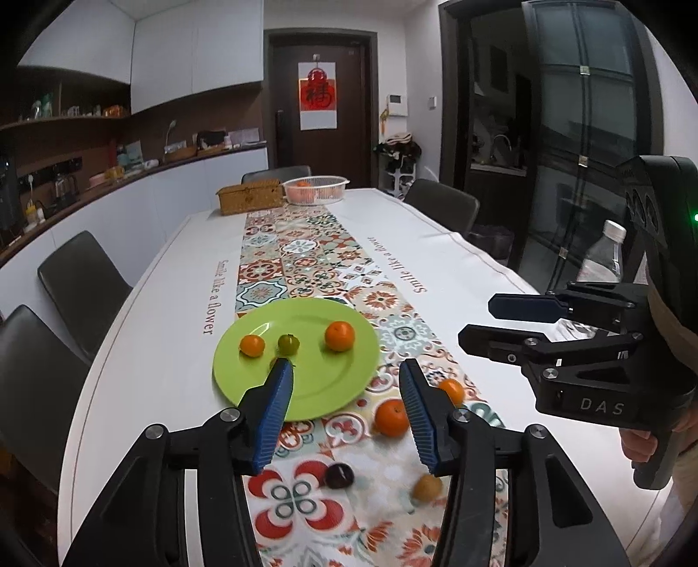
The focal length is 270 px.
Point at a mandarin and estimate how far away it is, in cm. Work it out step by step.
Position in the image: (339, 336)
Edge pixels: (324, 336), (355, 336)
Span in the image = 355 − 324 = 31 px
Physical span ≈ 3.9 cm
Depth = focal length × physical span ÷ span in the image = 270 × 3.9 ÷ 31 = 34.0 cm
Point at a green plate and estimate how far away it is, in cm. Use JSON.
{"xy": [349, 375], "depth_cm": 30.8}
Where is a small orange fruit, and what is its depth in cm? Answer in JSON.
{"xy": [252, 345], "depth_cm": 33.2}
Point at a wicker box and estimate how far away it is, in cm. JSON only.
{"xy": [251, 199], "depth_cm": 93.5}
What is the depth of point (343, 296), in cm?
47.0
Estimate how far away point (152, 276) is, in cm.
56.2
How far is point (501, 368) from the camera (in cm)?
31.7
